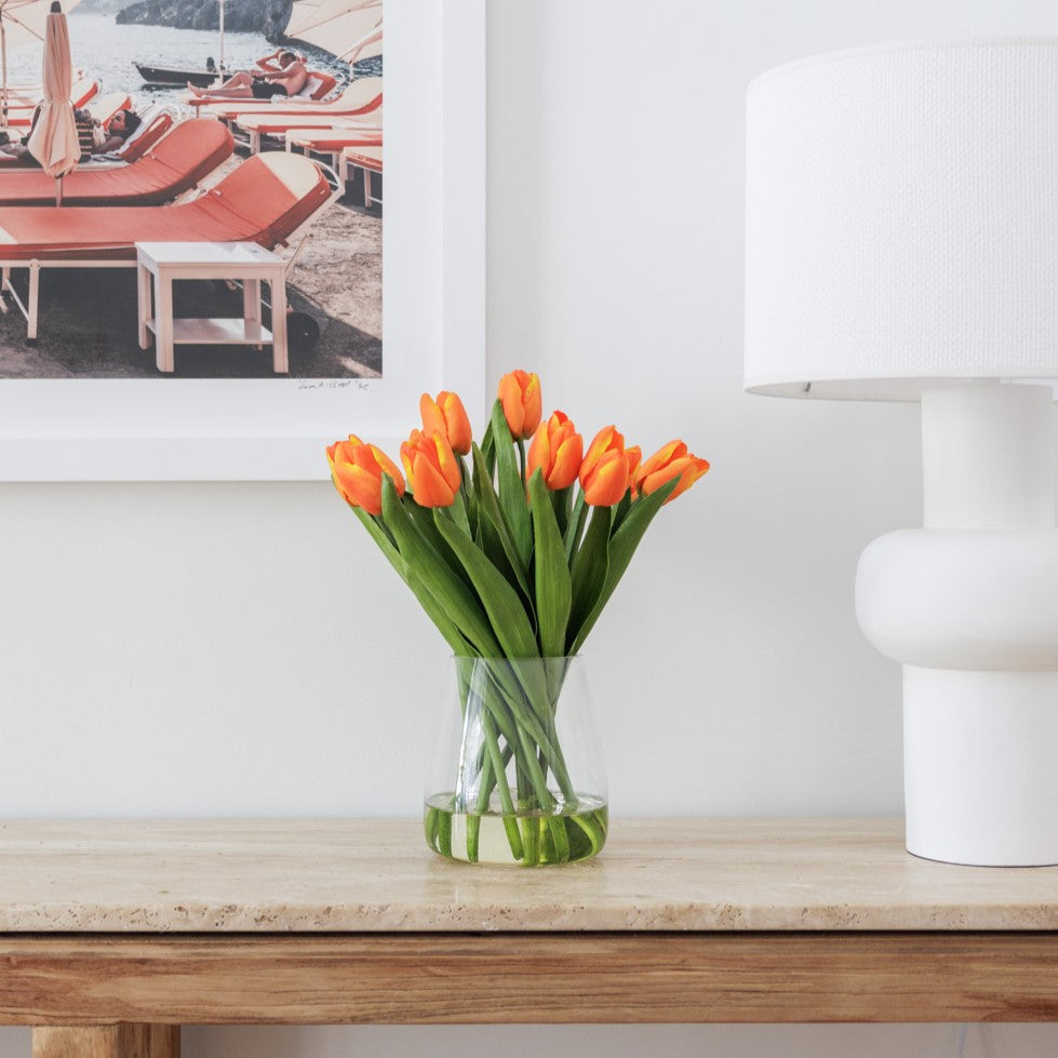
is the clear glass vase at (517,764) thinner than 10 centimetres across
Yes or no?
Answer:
No
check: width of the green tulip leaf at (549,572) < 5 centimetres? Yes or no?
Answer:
Yes
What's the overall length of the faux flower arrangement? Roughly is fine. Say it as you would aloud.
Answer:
Thirty-nine centimetres
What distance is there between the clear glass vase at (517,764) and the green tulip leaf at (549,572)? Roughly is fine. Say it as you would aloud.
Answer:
Sixteen centimetres
